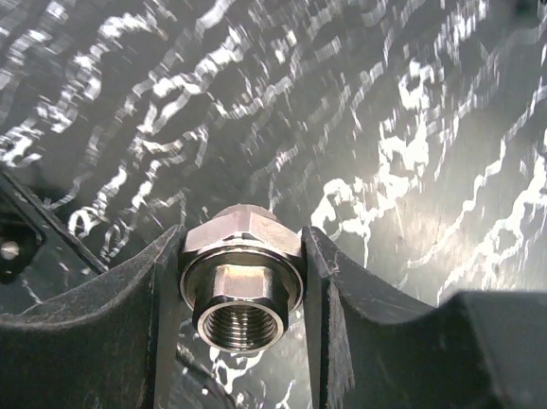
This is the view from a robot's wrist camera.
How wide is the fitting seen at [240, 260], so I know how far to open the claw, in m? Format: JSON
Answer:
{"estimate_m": 0.028}
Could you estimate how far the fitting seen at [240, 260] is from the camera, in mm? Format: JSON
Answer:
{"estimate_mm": 117}
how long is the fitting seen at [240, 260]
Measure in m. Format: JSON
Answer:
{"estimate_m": 0.044}
